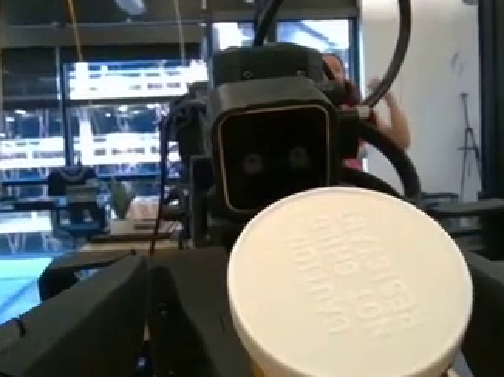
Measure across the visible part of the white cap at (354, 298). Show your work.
True span ≈ 4.0 cm
Edge pixels: (230, 257), (462, 334)
Apparent span = √((462 − 230)² + (334 − 257)²) = 244 px
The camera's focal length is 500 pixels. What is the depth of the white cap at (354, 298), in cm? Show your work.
Distance from the camera = focal length × true span / apparent span = 500 × 4.0 / 244 = 8.2 cm
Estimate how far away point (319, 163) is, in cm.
19.6
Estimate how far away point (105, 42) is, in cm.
403.0
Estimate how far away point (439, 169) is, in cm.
435.5
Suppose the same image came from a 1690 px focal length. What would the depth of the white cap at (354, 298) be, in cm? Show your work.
Distance from the camera = focal length × true span / apparent span = 1690 × 4.0 / 244 = 27.7 cm
